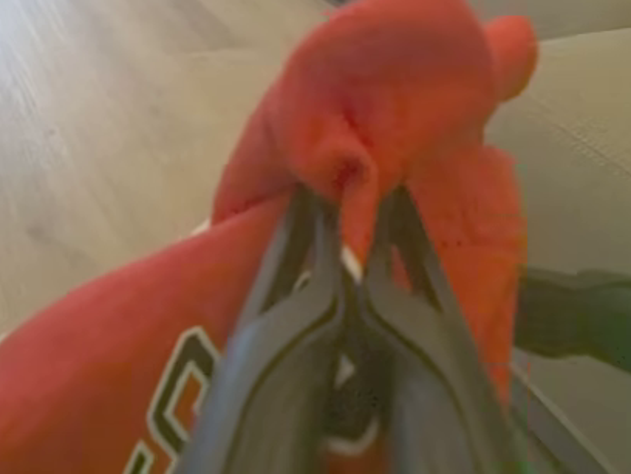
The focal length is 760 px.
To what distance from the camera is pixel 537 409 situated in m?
0.69

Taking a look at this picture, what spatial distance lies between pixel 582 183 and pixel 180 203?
0.61 metres

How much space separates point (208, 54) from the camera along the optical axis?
143.8 cm

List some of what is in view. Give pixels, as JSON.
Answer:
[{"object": "clothing", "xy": [379, 81]}]

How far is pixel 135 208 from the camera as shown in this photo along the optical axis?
3.427 feet

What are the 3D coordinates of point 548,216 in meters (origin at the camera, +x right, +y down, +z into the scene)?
(0.194, -0.018, 0.627)

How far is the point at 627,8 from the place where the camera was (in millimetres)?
1005

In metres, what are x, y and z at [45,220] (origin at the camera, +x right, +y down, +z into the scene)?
(-0.349, -0.025, 1.010)

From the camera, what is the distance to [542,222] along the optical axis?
2.073ft

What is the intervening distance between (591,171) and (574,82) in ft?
0.32

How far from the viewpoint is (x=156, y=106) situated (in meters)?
1.27

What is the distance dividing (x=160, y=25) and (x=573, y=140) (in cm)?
111.8

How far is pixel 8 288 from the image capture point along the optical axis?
91.1 centimetres

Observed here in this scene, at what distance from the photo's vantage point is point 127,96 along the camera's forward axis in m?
1.28

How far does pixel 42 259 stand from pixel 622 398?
67.6 centimetres
